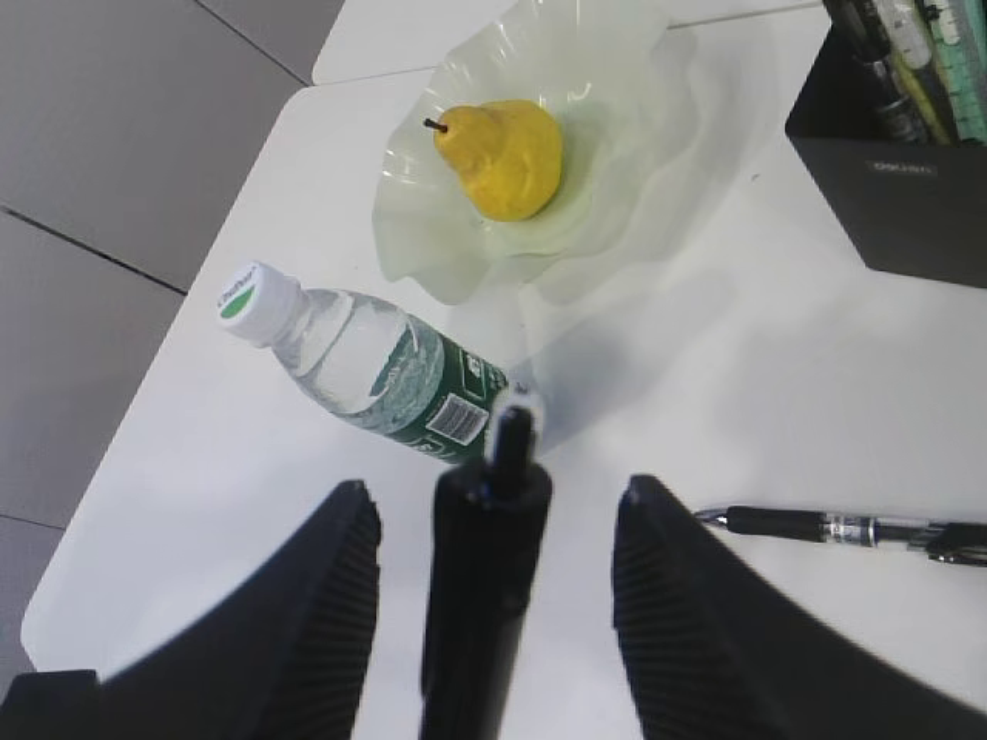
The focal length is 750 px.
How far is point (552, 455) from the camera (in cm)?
40.4
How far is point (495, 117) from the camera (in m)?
0.446
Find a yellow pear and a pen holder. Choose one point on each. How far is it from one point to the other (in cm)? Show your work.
Yellow pear: at (501, 145), depth ≈ 44.3 cm
Pen holder: at (910, 204), depth ≈ 26.5 cm
Offset in the image plane ≈ 15.6 cm
Depth offset = 44.3 - 26.5 = 17.8 cm
Distance = √(offset in the image plane² + depth offset²) = √(15.6² + 17.8²) = 23.7 cm
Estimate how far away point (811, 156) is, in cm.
26.7
